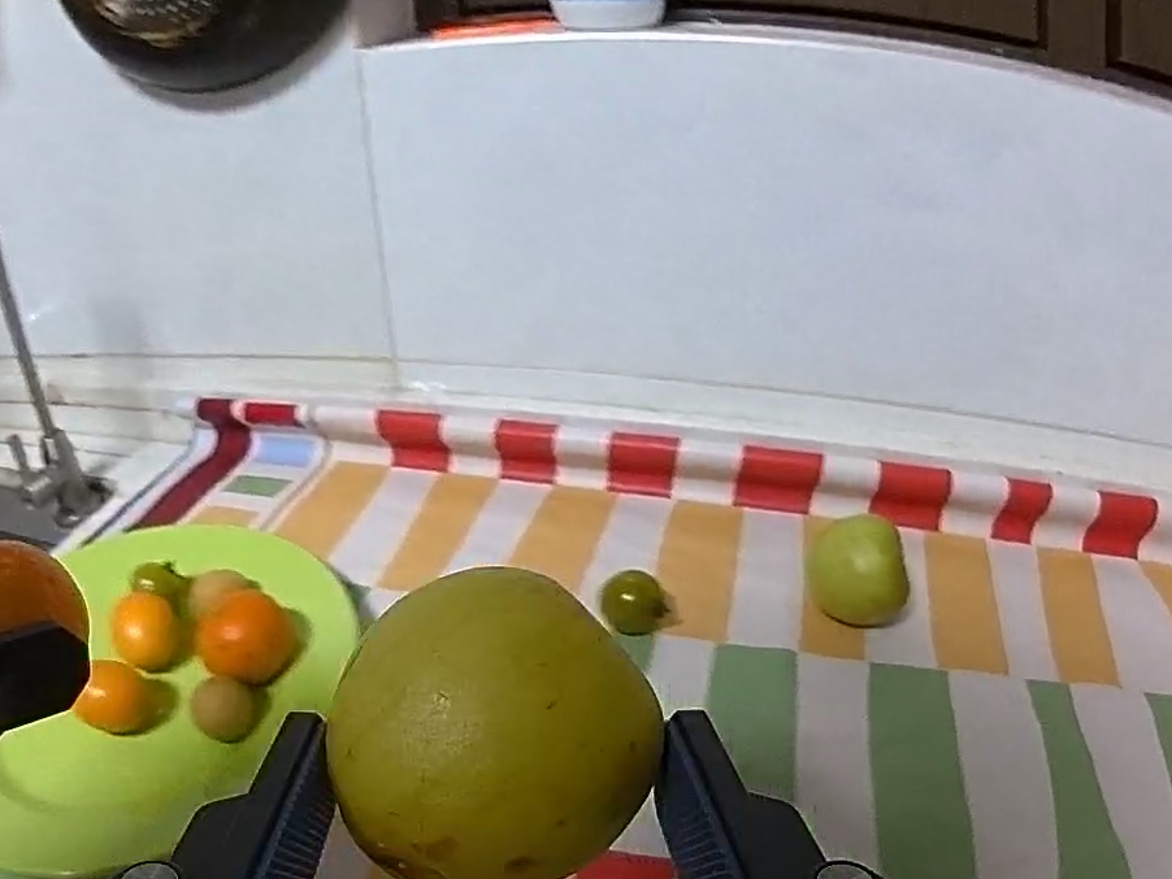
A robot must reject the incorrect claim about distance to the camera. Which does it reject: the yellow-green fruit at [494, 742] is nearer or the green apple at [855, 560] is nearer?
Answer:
the green apple is nearer
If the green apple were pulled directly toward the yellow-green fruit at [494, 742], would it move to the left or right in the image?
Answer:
left
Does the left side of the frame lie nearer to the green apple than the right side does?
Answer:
no
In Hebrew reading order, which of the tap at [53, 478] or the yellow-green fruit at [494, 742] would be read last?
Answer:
the tap
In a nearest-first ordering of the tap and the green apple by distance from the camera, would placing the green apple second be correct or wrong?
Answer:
wrong
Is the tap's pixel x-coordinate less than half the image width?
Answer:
yes
